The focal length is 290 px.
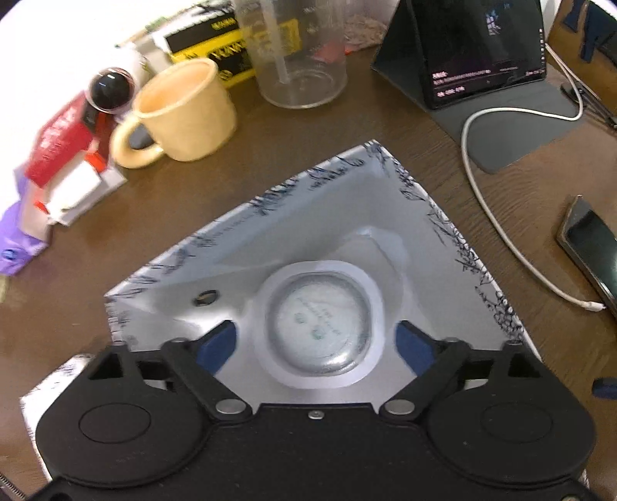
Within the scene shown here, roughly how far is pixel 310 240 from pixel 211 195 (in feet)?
0.406

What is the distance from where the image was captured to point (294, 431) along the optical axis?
2.07 inches

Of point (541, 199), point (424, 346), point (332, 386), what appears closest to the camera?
point (424, 346)

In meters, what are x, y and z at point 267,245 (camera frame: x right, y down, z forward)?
(-0.026, -0.005, 0.152)

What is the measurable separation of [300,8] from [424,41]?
0.387ft

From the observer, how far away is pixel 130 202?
25.6 centimetres

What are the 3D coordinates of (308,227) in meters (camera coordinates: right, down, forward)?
(-0.004, -0.015, 0.158)

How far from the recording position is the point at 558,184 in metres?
0.212

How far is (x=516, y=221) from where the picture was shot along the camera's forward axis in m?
0.204

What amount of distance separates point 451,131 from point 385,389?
0.237 metres

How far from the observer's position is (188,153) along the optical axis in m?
0.254

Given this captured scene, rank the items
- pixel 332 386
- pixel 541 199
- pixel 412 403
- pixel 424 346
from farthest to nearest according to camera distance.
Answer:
1. pixel 541 199
2. pixel 332 386
3. pixel 424 346
4. pixel 412 403

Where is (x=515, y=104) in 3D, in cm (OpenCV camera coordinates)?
(24.1, -18.3, 25.4)

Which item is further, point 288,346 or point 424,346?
point 288,346

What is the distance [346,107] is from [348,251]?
160mm

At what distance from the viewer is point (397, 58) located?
0.901 feet

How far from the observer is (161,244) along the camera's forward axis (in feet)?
0.760

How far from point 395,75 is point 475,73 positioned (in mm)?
95

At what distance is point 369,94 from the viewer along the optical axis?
0.273 m

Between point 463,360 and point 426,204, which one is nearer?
point 463,360

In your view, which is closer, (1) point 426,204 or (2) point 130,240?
(1) point 426,204

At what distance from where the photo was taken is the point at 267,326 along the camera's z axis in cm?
16.5

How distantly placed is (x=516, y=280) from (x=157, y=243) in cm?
30.5
